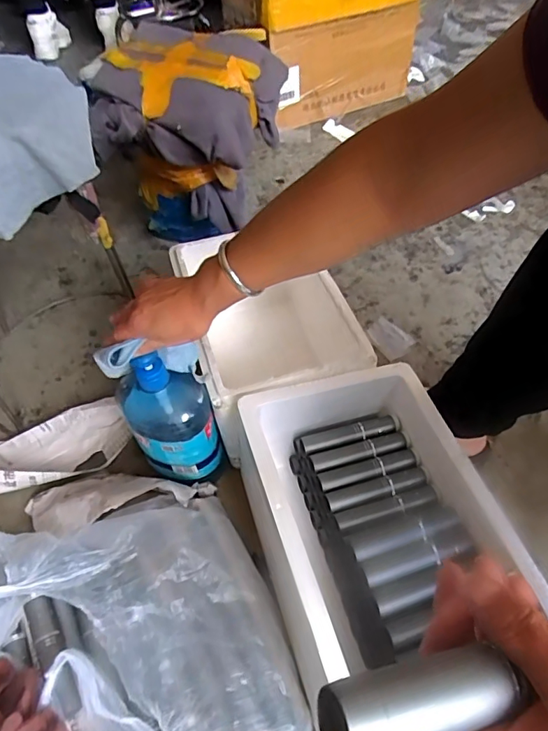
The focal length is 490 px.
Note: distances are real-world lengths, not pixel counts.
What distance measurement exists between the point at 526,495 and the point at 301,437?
12.54 inches

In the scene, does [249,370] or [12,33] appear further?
[12,33]

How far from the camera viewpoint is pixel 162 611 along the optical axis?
0.513 m

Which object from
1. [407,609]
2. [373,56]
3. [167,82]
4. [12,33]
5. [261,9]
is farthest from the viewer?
[12,33]

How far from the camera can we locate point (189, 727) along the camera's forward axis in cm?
46.2

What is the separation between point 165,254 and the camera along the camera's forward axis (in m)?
1.022

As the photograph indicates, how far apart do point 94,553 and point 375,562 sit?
316mm

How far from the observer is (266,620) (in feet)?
1.711

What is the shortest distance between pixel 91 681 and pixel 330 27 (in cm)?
147.7

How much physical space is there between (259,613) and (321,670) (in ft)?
0.521

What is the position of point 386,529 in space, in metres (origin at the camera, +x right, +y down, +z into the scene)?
(0.122, 0.178, 0.519)

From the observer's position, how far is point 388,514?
1.766 feet

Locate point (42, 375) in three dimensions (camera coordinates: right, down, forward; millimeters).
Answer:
(-389, 18, 846)

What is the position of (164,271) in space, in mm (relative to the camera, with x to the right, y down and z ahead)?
(-224, -194, 1020)

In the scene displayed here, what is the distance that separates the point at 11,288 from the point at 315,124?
0.938m

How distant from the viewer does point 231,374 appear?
0.830m

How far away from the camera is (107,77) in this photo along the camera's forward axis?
2.611 feet

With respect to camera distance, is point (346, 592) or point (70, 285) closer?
point (346, 592)

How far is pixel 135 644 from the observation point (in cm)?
50.6

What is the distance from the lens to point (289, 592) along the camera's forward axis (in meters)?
0.636

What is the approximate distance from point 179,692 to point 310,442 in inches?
11.66

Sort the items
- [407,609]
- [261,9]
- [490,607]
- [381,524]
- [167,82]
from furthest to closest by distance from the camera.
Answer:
1. [261,9]
2. [167,82]
3. [381,524]
4. [407,609]
5. [490,607]

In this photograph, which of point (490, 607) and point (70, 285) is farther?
point (70, 285)
